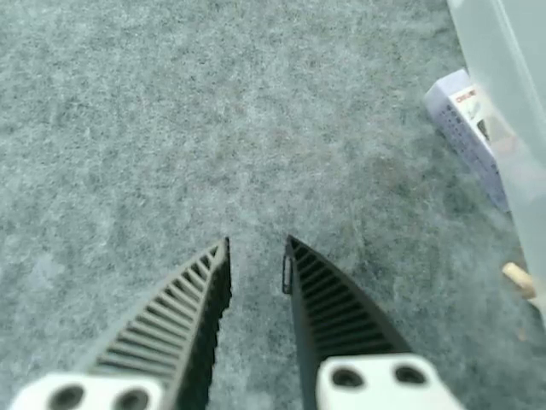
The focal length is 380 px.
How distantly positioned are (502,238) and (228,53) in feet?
0.466

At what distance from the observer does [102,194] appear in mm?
165

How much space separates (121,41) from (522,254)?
19.8 centimetres

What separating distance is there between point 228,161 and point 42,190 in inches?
3.20

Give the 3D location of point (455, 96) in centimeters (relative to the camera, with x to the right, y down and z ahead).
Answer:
(7.4, -4.5, 15.6)

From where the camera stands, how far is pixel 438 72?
0.172m

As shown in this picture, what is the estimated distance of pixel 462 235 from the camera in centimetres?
15.3

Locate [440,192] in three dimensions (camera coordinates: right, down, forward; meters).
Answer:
(0.069, -0.007, 0.158)

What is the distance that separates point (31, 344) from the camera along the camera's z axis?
0.497 ft

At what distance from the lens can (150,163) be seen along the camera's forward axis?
0.168m

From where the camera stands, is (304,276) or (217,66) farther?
(217,66)

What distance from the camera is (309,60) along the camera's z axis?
0.580ft

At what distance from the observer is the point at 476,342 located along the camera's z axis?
0.144m

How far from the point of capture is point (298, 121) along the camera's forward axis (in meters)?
0.169

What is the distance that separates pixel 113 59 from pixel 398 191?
0.471 ft

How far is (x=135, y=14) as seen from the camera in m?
0.187

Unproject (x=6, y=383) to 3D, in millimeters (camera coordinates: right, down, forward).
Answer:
(-103, 67, 148)

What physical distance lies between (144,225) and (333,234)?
79 millimetres

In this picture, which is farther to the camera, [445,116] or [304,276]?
[445,116]

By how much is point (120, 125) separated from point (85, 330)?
8.8 cm
